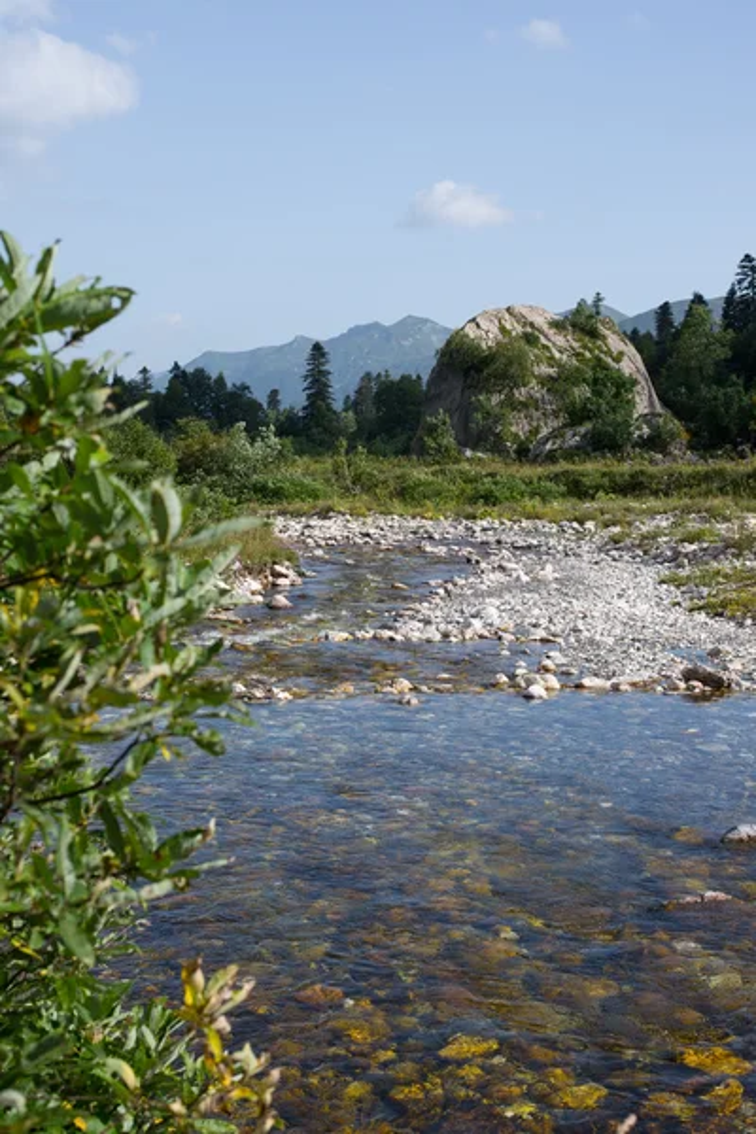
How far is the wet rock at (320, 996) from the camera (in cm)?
545.3
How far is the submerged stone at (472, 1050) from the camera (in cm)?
499.6
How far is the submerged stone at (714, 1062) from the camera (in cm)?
489.1
